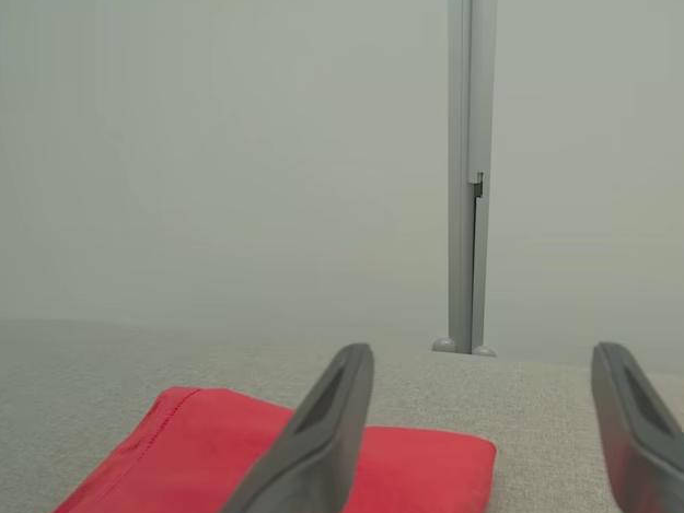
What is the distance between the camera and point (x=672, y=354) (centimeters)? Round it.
68 centimeters
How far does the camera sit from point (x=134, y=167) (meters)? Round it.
0.98 meters
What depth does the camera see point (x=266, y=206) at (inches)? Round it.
36 inches
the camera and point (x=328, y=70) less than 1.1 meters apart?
yes
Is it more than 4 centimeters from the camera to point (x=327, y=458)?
yes
